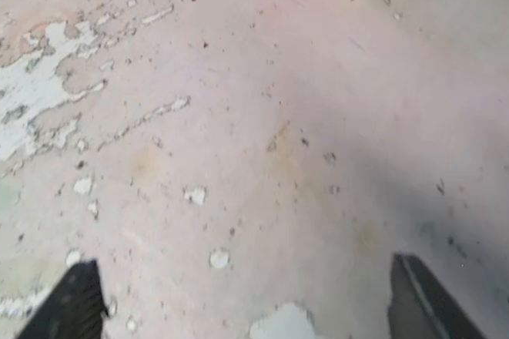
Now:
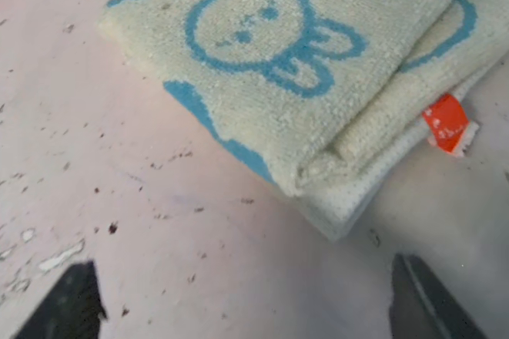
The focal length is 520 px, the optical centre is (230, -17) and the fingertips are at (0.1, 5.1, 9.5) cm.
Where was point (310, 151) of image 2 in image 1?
out of view
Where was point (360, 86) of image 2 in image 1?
out of view
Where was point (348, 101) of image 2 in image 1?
out of view
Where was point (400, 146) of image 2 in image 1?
out of view
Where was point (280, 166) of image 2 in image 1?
out of view
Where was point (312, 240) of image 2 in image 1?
[340, 0]
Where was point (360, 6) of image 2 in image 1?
out of view
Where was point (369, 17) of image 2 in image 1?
out of view
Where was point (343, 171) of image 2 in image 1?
out of view
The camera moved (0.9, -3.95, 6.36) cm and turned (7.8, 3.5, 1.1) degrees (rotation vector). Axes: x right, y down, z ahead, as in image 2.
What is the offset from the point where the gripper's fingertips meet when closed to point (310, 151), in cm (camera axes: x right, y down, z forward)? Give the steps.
Match in image 1: out of view, so can't triangulate
Depth by eye: about 15.3 cm
Right of the camera: about 2.3 cm
Down from the camera: about 4.6 cm
Offset = (right, down, depth) - fingertips = (2.3, 4.6, 15.3) - (0.1, 5.1, 9.5) = (2.2, -0.5, 5.8) cm
Would the fingertips close on that exact spot? no
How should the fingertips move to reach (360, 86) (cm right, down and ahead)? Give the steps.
Match in image 1: out of view, so can't triangulate
Depth by eye: about 16.5 cm
Right of the camera: about 4.1 cm
Down from the camera: about 3.0 cm
Offset = (right, down, depth) - fingertips = (4.1, 3.0, 16.5) - (0.1, 5.1, 9.5) = (4.0, -2.1, 7.0) cm
Would the fingertips close on that exact spot? no
